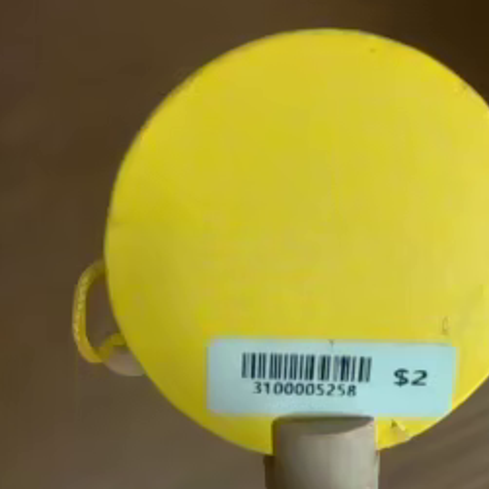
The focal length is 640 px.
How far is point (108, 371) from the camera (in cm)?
22.6
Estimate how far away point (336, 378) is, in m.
0.075
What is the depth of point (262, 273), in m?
0.072
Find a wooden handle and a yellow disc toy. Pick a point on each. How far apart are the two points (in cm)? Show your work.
Wooden handle: at (324, 460), depth ≈ 7.4 cm
Yellow disc toy: at (320, 258), depth ≈ 7.2 cm
Offset across the image ≈ 2.3 cm
Depth offset = 7.4 - 7.2 = 0.2 cm
Straight-line distance = sqrt(offset across the image^2 + depth offset^2) = sqrt(2.3^2 + 0.2^2) = 2.3 cm
